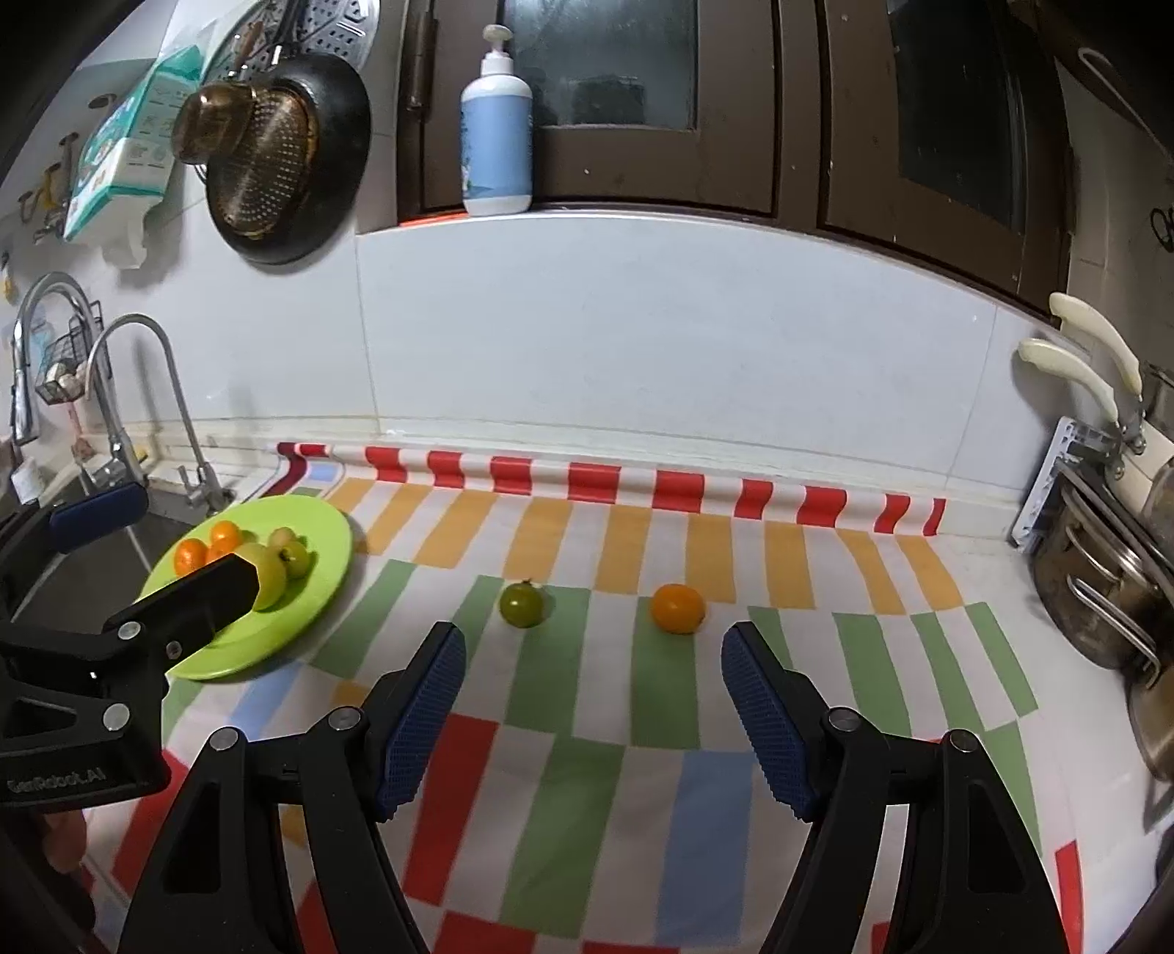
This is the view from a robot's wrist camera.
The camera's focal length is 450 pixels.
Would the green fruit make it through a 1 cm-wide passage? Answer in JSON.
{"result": false}
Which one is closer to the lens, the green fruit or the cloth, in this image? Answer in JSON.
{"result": "cloth"}
